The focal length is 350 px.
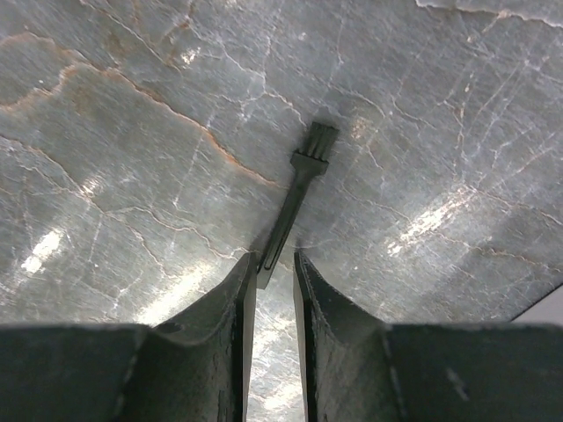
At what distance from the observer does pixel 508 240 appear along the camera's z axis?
0.140 m

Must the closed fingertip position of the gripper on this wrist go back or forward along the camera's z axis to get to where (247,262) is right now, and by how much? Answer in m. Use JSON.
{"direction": "back", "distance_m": 0.019}

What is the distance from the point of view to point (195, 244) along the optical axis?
151mm

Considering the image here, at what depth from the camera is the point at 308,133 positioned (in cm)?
12.3

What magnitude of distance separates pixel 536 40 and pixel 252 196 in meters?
0.106

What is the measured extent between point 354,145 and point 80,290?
5.84 inches

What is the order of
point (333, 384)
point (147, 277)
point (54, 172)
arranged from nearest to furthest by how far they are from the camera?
point (333, 384), point (54, 172), point (147, 277)

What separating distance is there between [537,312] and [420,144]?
0.327 feet

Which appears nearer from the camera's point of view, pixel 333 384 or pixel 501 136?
pixel 333 384

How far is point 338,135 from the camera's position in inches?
4.82

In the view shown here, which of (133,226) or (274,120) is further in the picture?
(133,226)

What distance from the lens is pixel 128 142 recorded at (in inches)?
5.07

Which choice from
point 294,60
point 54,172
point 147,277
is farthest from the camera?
point 147,277

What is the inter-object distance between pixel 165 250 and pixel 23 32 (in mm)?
93

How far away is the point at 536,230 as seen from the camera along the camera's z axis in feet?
0.449

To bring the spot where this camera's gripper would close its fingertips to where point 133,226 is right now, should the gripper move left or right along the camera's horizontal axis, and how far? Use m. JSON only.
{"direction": "left", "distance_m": 0.061}

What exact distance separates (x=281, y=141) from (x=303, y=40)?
3.4 centimetres

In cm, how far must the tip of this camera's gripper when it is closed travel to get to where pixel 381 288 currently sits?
5.1

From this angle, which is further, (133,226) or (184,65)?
(133,226)

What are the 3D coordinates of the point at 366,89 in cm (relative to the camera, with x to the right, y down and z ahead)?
(2.9, -4.1, 11.4)

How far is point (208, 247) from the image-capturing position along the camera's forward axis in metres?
0.151

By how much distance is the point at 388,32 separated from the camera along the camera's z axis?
0.345 ft

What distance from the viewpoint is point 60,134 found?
0.129 m

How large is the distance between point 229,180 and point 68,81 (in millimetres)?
65

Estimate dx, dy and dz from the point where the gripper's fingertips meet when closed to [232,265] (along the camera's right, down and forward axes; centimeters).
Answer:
(-1.9, 0.4, 0.7)

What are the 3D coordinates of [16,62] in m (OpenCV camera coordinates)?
(-0.090, -0.051, 0.117)

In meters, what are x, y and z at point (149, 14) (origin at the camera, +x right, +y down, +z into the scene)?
(-0.041, -0.062, 0.107)
